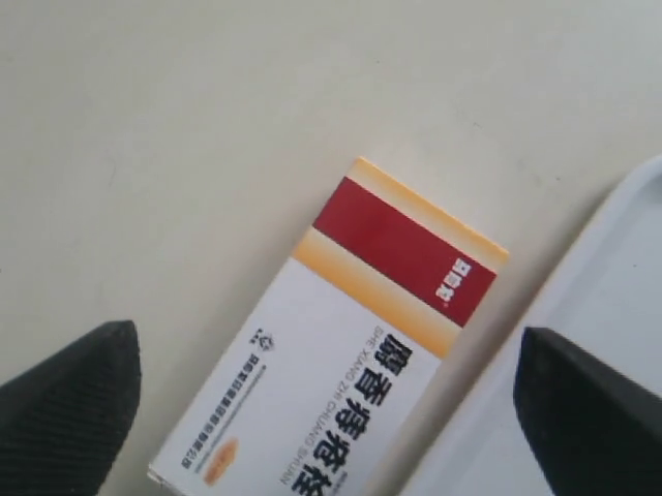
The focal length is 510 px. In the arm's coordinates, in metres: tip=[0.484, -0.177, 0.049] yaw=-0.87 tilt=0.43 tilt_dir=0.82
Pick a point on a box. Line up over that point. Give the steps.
Box: pixel (304, 403)
Where the gripper would land: (341, 334)
Offset right in the picture ≈ -0.011 m
Offset up in the picture ≈ -0.021 m
Picture right, in the arm's axes = (cos(yaw), sin(yaw)) = (cos(-0.87), sin(-0.87)) = (0.645, -0.764)
Picture up, in the arm's axes = (-sin(yaw), cos(yaw)) = (0.764, 0.645)
Move = offset right · picture right + offset up · picture up = -0.011 · (0.645, -0.764) + (-0.021) · (0.764, 0.645) = (-0.023, -0.005) m
New position = tip + move = (0.484, -0.177) + (-0.023, -0.005) = (0.461, -0.182) m
Length of the move = √((-0.023)² + (-0.005)²) = 0.024 m
Lined up already (within 0.02 m)? 0.024 ≥ 0.02, so no
